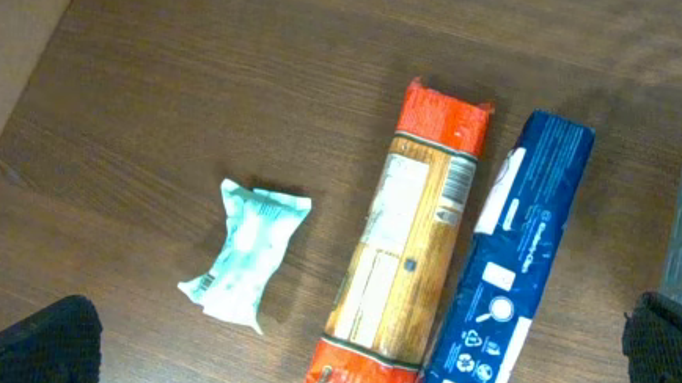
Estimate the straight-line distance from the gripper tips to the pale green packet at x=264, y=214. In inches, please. Measured from the fingertips, the pale green packet at x=264, y=214 is 14.6in away.
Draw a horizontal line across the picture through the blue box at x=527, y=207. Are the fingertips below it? Yes.
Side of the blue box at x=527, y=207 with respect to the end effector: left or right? Compared with the jaws, the blue box at x=527, y=207 is off to the right.
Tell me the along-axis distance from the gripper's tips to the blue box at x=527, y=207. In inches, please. The approach depth from the fingertips to the blue box at x=527, y=207 is about 10.2in.
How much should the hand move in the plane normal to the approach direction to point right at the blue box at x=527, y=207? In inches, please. The sideways and vertical offset from the gripper's axis to the blue box at x=527, y=207 is 4.3in right and 5.6in down.
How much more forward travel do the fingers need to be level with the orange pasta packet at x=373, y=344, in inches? Counting only the direction the gripper points, the orange pasta packet at x=373, y=344 is ahead of the jaw tips by 8.8in.
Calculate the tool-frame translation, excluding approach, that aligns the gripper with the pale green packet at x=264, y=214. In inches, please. The sideways and vertical offset from the gripper's axis to the pale green packet at x=264, y=214 is 4.1in left and 7.1in down.
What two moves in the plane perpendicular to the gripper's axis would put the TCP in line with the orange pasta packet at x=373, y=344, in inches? The sideways and vertical offset from the gripper's axis to the orange pasta packet at x=373, y=344 is 0.3in left and 9.9in down.
